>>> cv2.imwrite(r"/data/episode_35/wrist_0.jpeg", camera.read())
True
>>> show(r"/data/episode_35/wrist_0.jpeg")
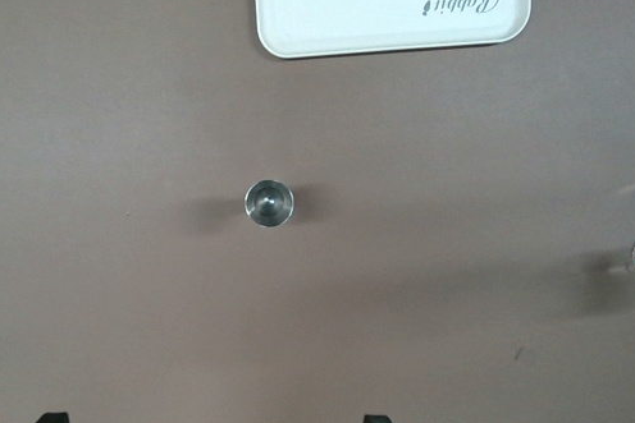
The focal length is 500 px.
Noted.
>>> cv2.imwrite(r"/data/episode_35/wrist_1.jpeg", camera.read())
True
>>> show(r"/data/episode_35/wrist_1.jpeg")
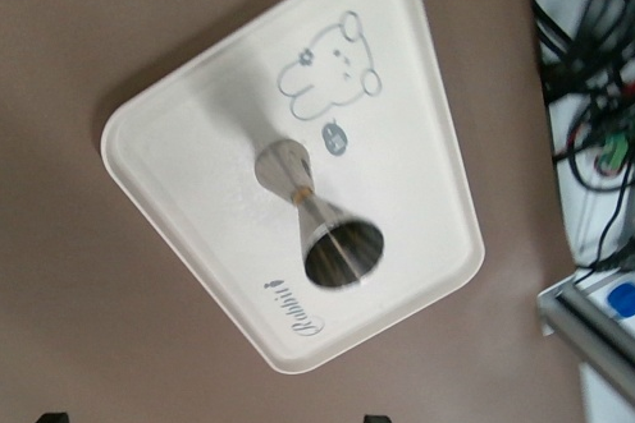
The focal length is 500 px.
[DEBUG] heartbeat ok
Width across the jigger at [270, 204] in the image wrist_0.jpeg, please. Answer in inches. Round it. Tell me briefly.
Roughly 2in.
